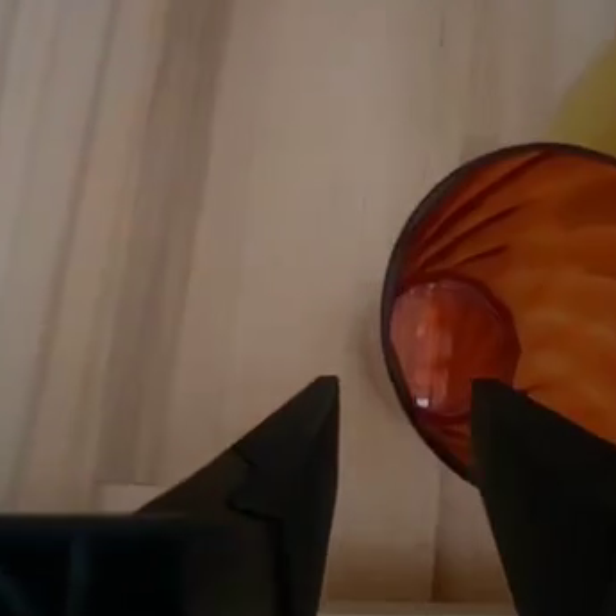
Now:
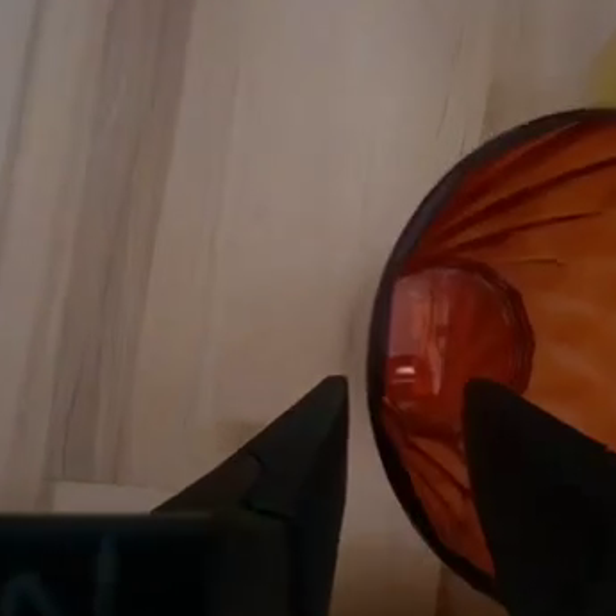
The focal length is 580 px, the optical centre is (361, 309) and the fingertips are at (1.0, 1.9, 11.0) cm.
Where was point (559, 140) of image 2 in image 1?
[517, 170]
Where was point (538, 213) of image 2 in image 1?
[504, 233]
